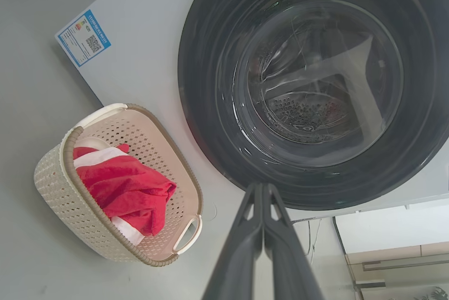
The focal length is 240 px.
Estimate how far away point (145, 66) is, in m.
0.411
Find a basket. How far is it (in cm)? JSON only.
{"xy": [76, 205], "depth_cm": 29.0}
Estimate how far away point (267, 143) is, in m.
0.468
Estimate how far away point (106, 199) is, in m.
0.344
